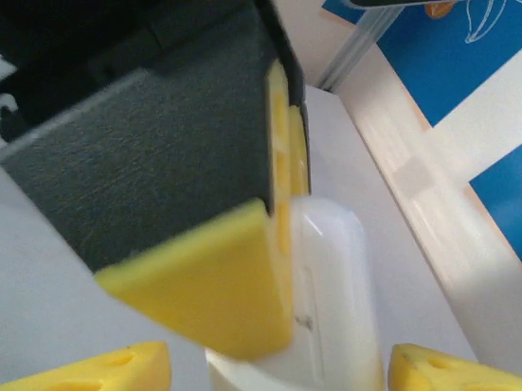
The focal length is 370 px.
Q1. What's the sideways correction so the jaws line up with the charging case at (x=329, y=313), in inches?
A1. right: 0.4 inches

